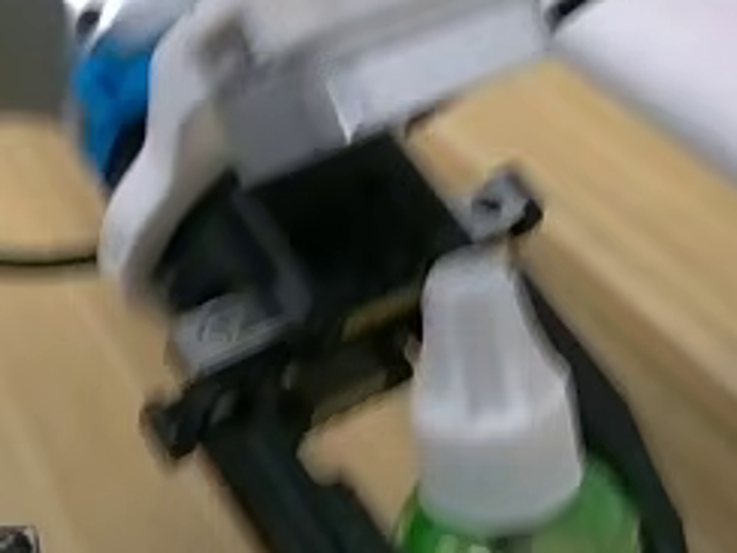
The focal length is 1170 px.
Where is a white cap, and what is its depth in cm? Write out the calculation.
Location: (496, 424)
Edge pixels: (479, 251), (507, 533)
Span in pixels = sqrt((507 - 479)^2 + (533 - 251)^2) = 283 px
Physical span: about 4.6 cm
Distance = focal length * physical span / span in pixels = 1170 * 4.6 / 283 = 19.0 cm
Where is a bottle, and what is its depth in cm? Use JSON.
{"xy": [514, 530], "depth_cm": 19.3}
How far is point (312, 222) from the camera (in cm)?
21.0
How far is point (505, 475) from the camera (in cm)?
18.7
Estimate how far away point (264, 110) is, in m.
0.174
